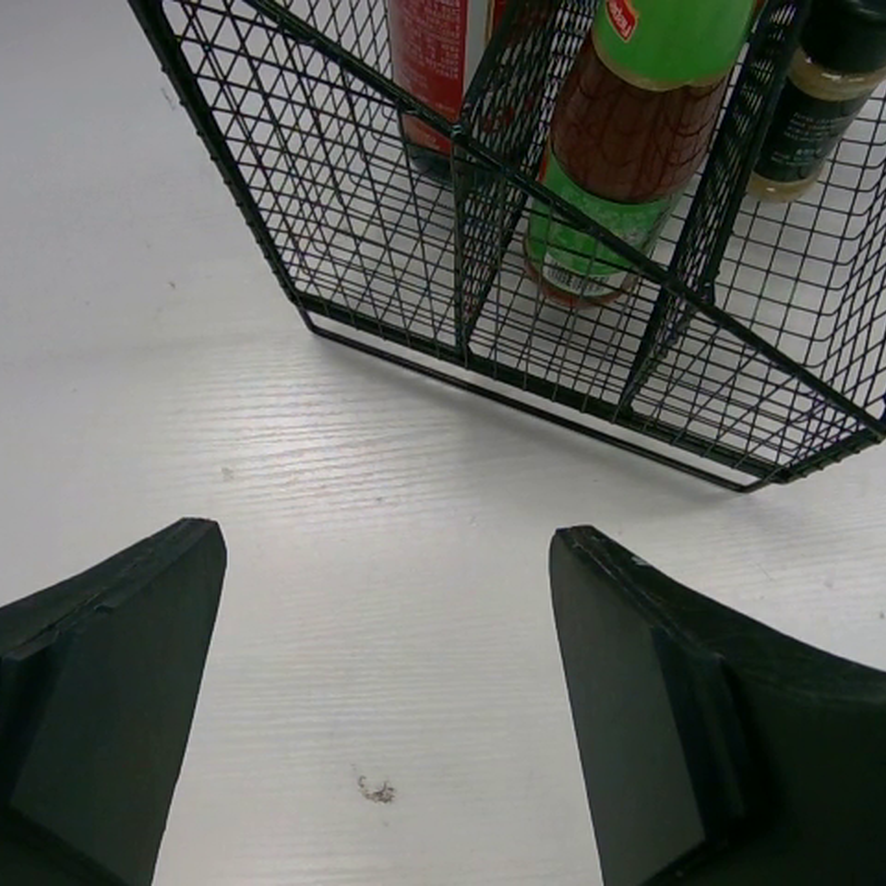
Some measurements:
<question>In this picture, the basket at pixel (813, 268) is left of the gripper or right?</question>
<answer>right</answer>
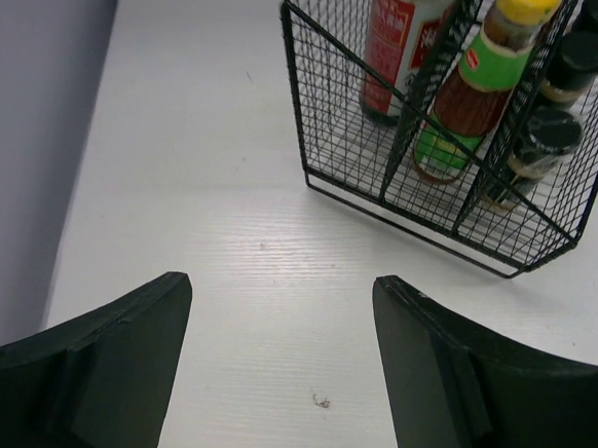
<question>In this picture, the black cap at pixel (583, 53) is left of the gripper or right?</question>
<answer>right</answer>
